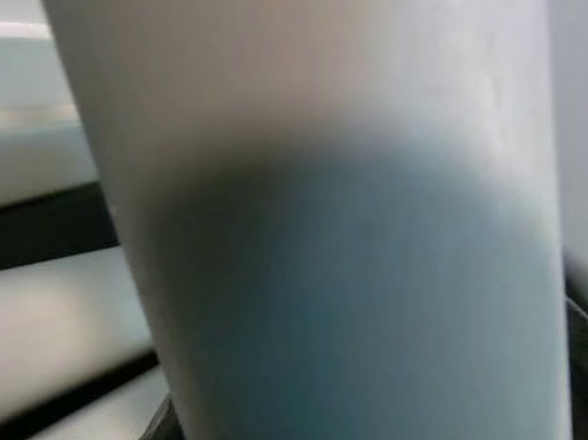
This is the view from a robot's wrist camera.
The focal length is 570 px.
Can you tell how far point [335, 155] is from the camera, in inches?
It's about 2.0 inches away.
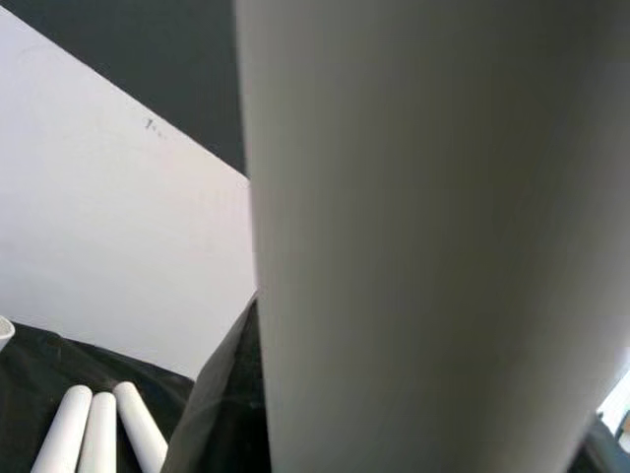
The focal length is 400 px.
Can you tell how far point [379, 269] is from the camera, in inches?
It's about 2.1 inches away.
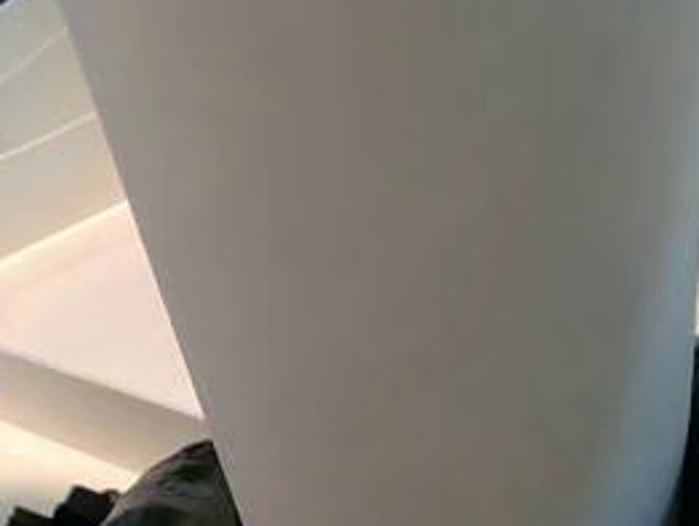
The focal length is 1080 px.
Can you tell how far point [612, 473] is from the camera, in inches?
It's about 2.6 inches away.
